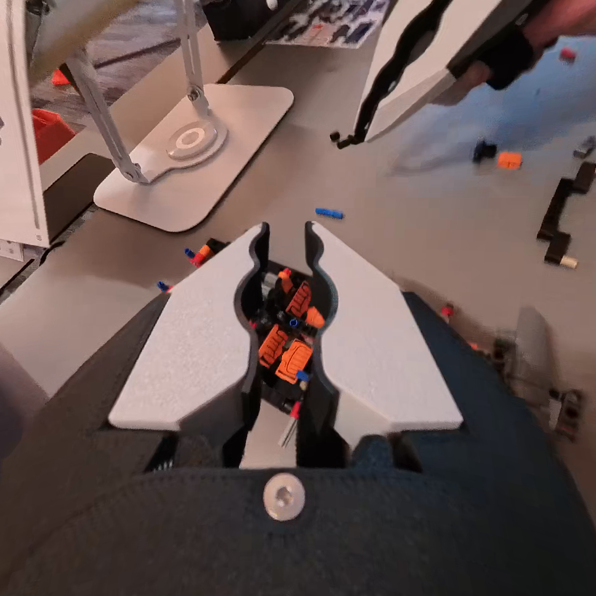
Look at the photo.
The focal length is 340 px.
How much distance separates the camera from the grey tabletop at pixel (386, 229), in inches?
10.3 in.
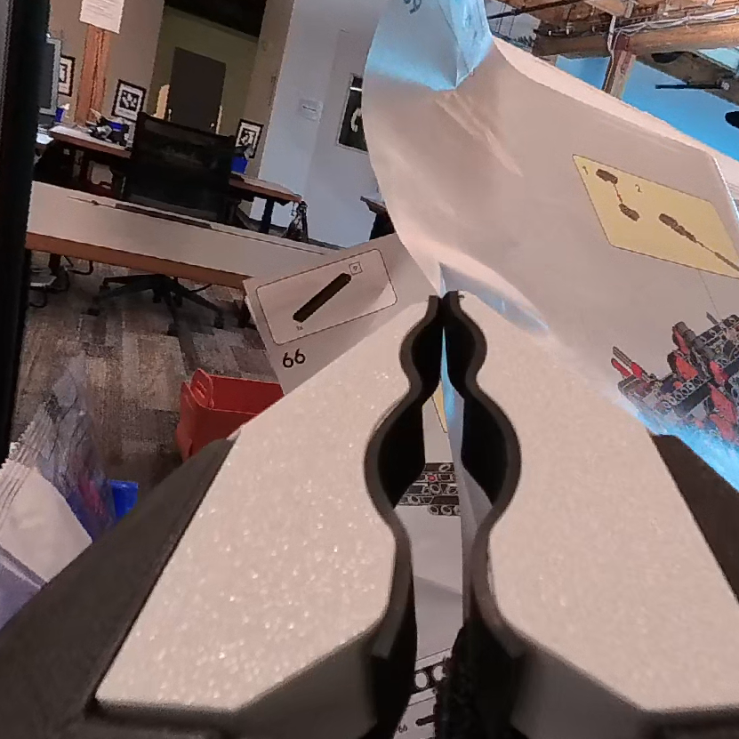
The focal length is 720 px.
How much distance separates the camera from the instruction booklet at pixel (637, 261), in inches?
9.5 in.
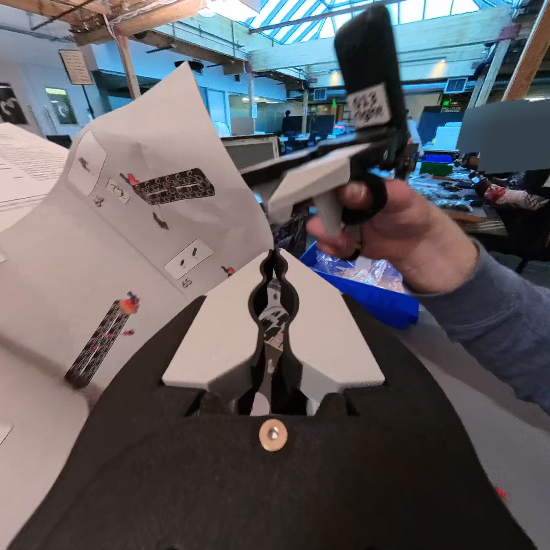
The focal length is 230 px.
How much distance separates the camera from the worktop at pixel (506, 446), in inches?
13.3 in.
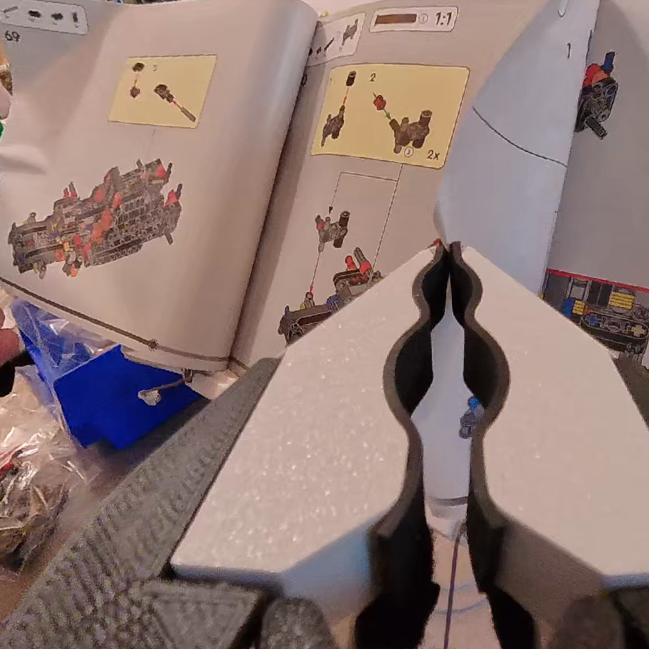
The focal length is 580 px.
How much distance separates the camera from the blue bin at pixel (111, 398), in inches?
22.4 in.
